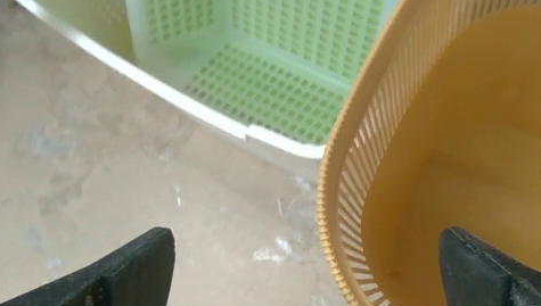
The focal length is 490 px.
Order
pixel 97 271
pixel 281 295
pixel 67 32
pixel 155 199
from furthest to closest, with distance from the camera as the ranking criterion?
1. pixel 155 199
2. pixel 281 295
3. pixel 67 32
4. pixel 97 271

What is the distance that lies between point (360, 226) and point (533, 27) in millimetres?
199

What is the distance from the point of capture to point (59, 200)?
58.8cm

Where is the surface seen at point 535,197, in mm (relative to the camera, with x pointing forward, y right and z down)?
(457, 259, 43)

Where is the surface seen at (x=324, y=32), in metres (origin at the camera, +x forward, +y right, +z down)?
(0.493, 0.054, -0.119)

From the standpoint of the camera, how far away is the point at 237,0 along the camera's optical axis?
538 mm

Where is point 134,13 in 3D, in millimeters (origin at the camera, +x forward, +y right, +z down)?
(491, -129, -134)

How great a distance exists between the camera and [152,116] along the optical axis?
1.933 ft

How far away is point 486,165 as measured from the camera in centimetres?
47.6

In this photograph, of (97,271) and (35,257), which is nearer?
(97,271)

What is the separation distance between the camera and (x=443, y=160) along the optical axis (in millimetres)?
487

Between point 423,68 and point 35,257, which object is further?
point 35,257

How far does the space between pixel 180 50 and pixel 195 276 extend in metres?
0.243

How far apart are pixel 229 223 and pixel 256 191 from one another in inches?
1.76

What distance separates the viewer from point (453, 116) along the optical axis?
45.3 centimetres

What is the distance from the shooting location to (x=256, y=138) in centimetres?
33.7

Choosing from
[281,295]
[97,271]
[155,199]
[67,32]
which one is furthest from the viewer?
[155,199]

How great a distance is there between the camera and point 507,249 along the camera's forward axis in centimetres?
45.0

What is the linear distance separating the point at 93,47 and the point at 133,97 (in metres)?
0.170

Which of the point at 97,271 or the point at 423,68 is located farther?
the point at 423,68

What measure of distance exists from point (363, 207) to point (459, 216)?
0.842 ft

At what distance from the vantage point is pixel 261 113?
51.8 centimetres

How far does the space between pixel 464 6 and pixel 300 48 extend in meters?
0.251
